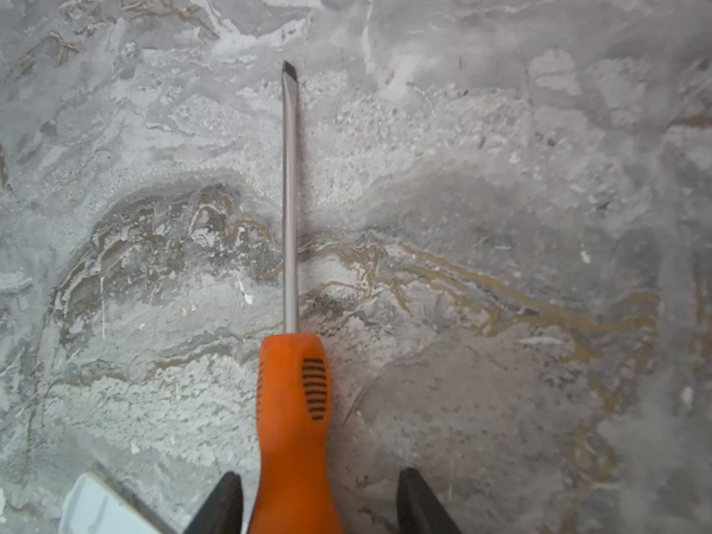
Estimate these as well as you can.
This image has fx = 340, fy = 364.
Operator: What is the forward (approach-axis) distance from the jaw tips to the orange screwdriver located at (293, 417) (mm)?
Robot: 6
